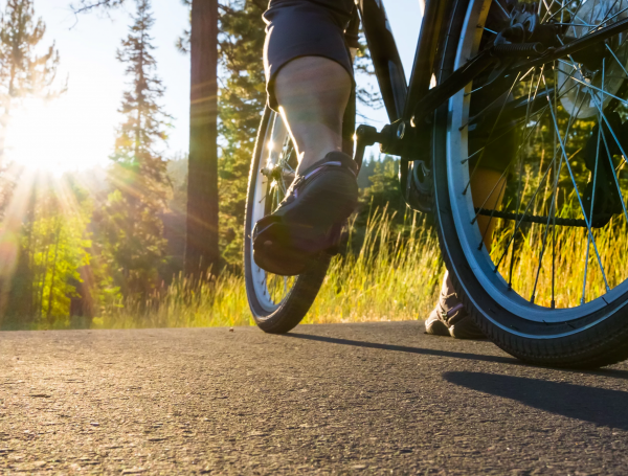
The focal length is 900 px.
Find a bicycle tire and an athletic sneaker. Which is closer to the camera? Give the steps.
Bicycle tire: at (300, 285), depth ≈ 220.2 cm
Athletic sneaker: at (308, 217), depth ≈ 179.3 cm
Compare the depths: 179.3 < 220.2
Answer: athletic sneaker
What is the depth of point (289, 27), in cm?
187.7
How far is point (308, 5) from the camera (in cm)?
190.0
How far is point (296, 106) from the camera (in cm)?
184.9
